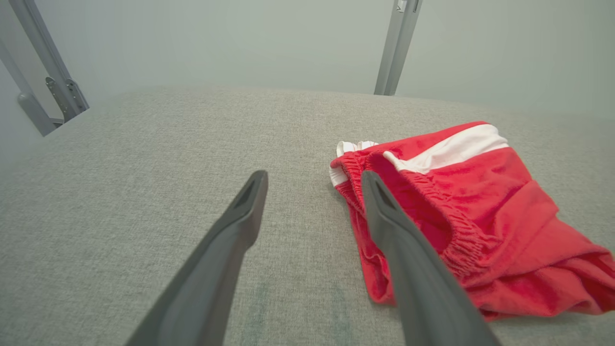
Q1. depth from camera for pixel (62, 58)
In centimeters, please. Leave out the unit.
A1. 60.4

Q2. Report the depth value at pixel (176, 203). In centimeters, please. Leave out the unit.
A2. 18.3

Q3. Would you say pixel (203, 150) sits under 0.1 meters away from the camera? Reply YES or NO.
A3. NO

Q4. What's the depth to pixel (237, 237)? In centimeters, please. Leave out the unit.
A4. 7.6

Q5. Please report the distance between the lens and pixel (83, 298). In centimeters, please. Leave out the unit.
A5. 13.2

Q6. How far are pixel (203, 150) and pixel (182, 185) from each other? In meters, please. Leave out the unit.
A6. 0.048

